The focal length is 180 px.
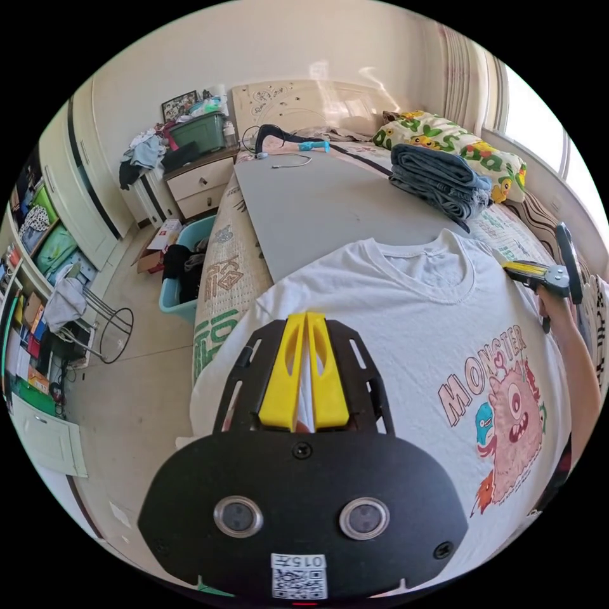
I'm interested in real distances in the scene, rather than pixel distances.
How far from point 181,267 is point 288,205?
0.51m

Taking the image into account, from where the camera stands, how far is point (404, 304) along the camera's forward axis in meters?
0.18

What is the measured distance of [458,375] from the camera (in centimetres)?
13.6

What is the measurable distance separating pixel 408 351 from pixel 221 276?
0.27 metres

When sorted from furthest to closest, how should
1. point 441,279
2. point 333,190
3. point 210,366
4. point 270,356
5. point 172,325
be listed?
1. point 172,325
2. point 333,190
3. point 441,279
4. point 210,366
5. point 270,356

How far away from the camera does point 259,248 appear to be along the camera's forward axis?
273 millimetres

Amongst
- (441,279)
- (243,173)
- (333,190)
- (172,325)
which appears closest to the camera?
(441,279)

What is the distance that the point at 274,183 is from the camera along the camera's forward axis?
1.410 feet

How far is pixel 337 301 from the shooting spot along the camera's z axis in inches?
7.38

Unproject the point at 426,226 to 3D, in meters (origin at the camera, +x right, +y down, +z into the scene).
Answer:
(0.242, -0.170, 0.288)

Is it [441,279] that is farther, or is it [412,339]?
[441,279]

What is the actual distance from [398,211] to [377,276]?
232 mm

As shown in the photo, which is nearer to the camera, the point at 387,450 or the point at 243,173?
the point at 387,450

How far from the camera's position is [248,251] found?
275mm

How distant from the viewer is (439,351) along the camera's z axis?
15.2cm

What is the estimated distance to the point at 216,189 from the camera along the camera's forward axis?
3.229 ft

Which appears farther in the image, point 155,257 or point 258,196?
point 155,257

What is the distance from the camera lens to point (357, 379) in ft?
0.25

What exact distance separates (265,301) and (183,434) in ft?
2.37

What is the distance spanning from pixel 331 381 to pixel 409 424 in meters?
0.11

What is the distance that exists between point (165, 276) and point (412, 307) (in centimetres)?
76.5

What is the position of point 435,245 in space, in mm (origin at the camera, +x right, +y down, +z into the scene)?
(219, -111, 245)

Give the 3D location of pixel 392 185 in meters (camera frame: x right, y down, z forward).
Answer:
(0.253, -0.372, 0.414)
